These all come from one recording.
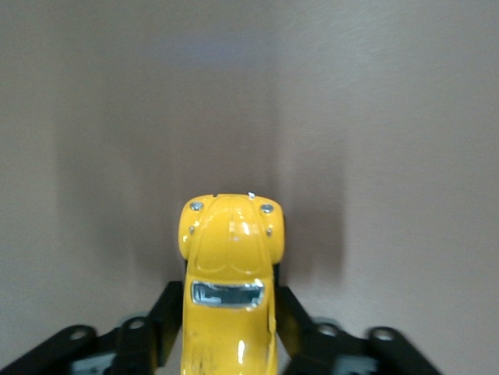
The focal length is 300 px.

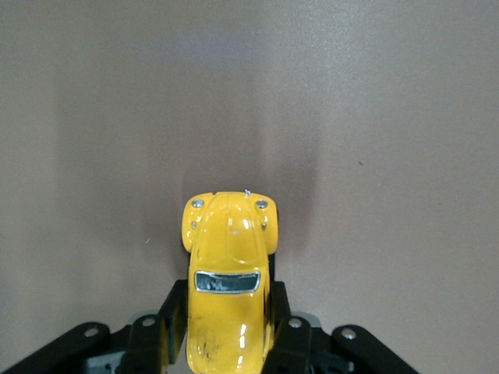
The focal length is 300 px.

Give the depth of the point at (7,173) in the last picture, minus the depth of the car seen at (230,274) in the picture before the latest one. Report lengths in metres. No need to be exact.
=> 0.04
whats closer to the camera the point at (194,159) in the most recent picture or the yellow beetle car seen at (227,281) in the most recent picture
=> yellow beetle car seen at (227,281) in the most recent picture
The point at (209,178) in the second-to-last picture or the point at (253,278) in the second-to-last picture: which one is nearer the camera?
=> point at (253,278) in the second-to-last picture
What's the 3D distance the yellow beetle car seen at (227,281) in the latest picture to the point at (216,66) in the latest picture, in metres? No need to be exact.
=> 0.11
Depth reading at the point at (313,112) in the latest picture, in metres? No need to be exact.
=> 0.16
